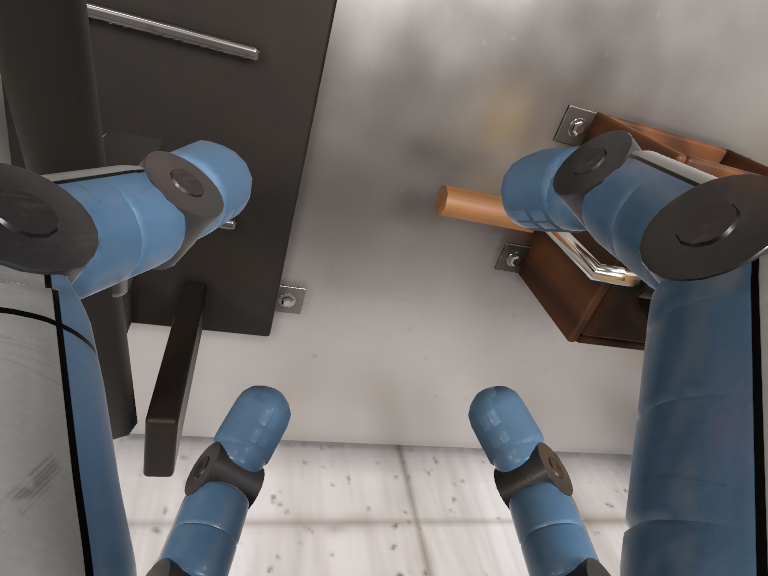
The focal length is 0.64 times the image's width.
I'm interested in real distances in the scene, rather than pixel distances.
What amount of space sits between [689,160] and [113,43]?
1.149 ft

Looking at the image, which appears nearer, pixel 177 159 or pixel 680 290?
pixel 680 290

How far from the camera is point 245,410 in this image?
148mm

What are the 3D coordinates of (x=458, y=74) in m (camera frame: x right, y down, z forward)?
(0.052, -0.150, 0.349)

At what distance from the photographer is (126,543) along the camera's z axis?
0.048 metres

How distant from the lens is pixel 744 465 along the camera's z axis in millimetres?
44

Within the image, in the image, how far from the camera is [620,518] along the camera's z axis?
0.577 metres

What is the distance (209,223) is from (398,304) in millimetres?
365

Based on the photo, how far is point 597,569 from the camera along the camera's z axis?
0.394ft

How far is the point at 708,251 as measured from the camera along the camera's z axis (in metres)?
0.061

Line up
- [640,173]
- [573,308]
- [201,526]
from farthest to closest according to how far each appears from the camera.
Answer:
[573,308] > [201,526] > [640,173]

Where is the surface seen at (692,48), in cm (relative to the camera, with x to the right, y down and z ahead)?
(22.9, -17.8, 36.8)

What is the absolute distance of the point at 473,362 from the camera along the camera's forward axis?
1.687ft

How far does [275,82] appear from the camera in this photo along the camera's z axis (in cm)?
31.3

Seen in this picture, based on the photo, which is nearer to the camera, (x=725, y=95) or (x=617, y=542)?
(x=725, y=95)

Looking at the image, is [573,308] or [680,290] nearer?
[680,290]

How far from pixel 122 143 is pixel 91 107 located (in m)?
0.099

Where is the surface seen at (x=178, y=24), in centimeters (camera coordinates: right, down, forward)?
(-11.9, -15.2, 28.7)

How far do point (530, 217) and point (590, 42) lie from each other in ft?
1.022

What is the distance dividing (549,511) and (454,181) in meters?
0.302

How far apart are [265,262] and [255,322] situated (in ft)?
0.194

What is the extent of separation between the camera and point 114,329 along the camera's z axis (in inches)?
8.21

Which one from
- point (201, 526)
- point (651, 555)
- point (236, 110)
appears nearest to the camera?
point (651, 555)
